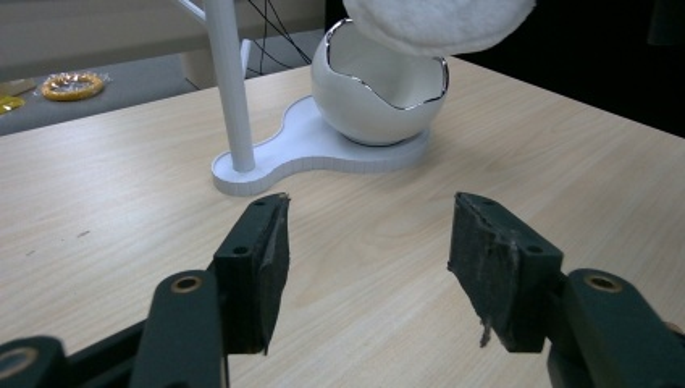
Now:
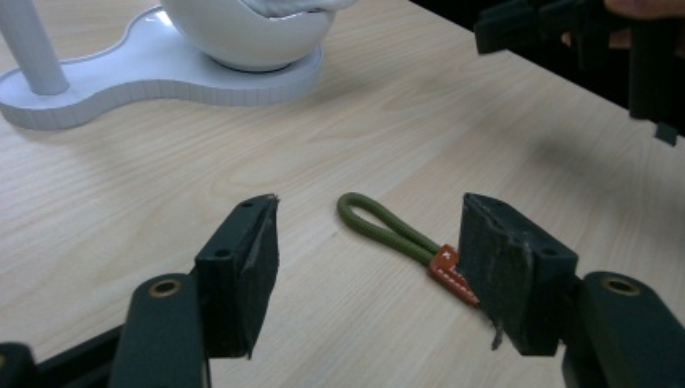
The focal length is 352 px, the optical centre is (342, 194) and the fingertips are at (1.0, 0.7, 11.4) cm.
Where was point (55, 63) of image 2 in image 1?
[252, 149]
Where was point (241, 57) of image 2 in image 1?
[368, 134]
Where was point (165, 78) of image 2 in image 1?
[317, 155]
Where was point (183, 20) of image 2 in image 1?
[327, 108]
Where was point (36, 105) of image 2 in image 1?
[240, 180]
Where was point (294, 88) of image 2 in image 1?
[411, 157]
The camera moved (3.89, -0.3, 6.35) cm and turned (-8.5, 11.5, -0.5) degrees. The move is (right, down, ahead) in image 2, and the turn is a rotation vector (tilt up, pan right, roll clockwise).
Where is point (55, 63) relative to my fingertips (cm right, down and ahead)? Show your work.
In image 1: (252, 149)
Lens distortion: small
Without the rotation = (252, 149) rotated by (8.5, -11.5, 0.5) degrees = (168, 87)
Shift in x = 168 - 55 = 113 px
Pixels from centre = 168 - 342 = -174 px
Depth = (focal length × move right - pixels from centre × move ahead) / shift = (352 × 3.89 - (-174) × 6.35) / 113 = (1369.28 - (-1104.9)) / 113 = 2474.18 / 113 = 21.9 cm
Right of the camera ≈ -18.0 cm
Down from the camera ≈ -8.2 cm
Offset = (right, down, depth) - fingertips = (-18.0, -8.2, 21.9) - (1.0, 0.7, 11.4) = (-19.0, -8.9, 10.5) cm
Between the fingers? no
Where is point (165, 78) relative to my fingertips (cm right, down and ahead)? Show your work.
In image 1: (317, 155)
Lens distortion: small
Without the rotation = (317, 155) rotated by (8.5, -11.5, 0.5) degrees = (243, 98)
Shift in x = 243 - 165 = 78 px
Pixels from centre = 243 - 342 = -99 px
Depth = (focal length × move right - pixels from centre × move ahead) / shift = (352 × 3.89 - (-99) × 6.35) / 78 = (1369.28 - (-628.65)) / 78 = 1997.93 / 78 = 25.6 cm
Right of the camera = (x - centre x) × depth / focal length = (165 - 342) × 25.6 / 352 = -12.9 cm
Down from the camera = (y - centre y) × depth / focal length = (78 - 194) × 25.6 / 352 = -8.4 cm
Offset = (right, down, depth) - fingertips = (-12.9, -8.4, 25.6) - (1.0, 0.7, 11.4) = (-13.9, -9.1, 14.2) cm
Between the fingers? no
